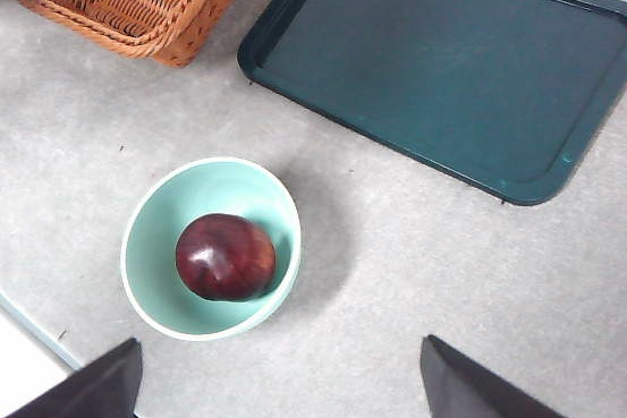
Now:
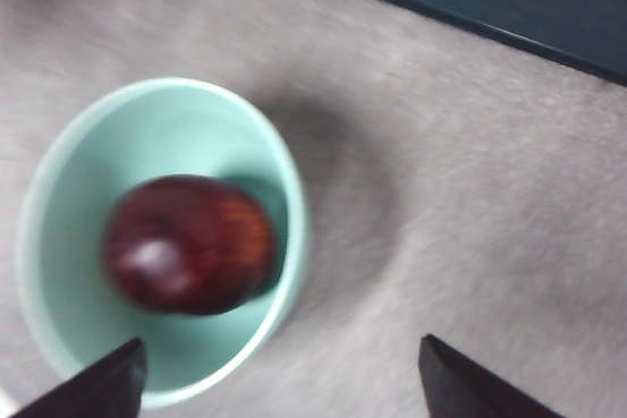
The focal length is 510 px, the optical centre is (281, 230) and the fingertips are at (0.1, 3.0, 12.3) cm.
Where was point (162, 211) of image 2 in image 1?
[218, 230]
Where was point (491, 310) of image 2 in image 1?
[403, 307]
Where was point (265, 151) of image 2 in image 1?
[275, 206]
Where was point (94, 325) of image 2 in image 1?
[156, 299]
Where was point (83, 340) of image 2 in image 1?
[150, 305]
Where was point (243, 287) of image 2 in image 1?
[258, 283]
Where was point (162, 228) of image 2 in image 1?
[218, 240]
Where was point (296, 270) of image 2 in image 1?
[293, 275]
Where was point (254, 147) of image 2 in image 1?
[267, 203]
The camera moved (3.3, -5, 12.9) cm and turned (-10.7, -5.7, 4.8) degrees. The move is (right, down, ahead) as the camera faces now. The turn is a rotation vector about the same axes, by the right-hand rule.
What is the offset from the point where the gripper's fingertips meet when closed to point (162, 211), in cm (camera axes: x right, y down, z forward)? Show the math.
In image 1: (218, 230)
Lens distortion: small
Without the rotation = (218, 230) rotated by (10.7, 5.7, -4.8) degrees = (265, 137)
Parallax in x = 265 - 162 = 103 px
Pixels from centre = 265 - 281 = -16 px
Depth = (focal length * move right - pixels from centre * move ahead) / parallax = (510 * 3.3 - (-16) * 12.9) / 103 = (1683 - (-206.4)) / 103 = 1889.4 / 103 = 18.3 cm
Right of the camera = (x - centre x) * depth / focal length = (162 - 281) * 18.3 / 510 = -4.3 cm
Down from the camera = (y - centre y) * depth / focal length = (211 - 230) * 18.3 / 510 = -0.7 cm
From the fingertips = (right, down, depth) - fingertips = (-4.3, -0.7, 18.3) - (0.1, 3.0, 12.3) = (-4.4, -3.7, 6.0) cm
Would the fingertips close on that exact spot? no
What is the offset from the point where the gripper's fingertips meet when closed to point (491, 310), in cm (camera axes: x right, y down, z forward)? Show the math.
In image 1: (403, 307)
Lens distortion: small
Without the rotation = (403, 307) rotated by (10.7, 5.7, -4.8) degrees = (459, 199)
Parallax in y = 199 - 310 = -111 px
Pixels from centre = 199 - 230 = -31 px
Depth = (focal length * move down - pixels from centre * move ahead) / parallax = (510 * (-5) - (-31) * 12.9) / (-111) = (-2550 - (-399.9)) / (-111) = -2150.1 / (-111) = 19.4 cm
Right of the camera = (x - centre x) * depth / focal length = (491 - 281) * 19.4 / 510 = 8.0 cm
Down from the camera = (y - centre y) * depth / focal length = (310 - 230) * 19.4 / 510 = 3.0 cm
From the fingertips = (right, down, depth) - fingertips = (8.0, 3.0, 19.4) - (0.1, 3.0, 12.3) = (7.9, 0.0, 7.1) cm
Would the fingertips close on that exact spot? no
